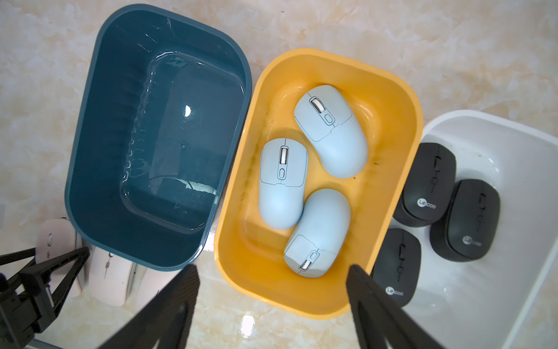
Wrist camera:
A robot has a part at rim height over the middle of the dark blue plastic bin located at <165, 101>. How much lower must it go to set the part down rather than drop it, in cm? 6.9
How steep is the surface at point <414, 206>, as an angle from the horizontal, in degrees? 16
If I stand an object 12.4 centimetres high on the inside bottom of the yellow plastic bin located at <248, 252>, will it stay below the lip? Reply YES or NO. NO
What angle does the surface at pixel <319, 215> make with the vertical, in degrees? 59
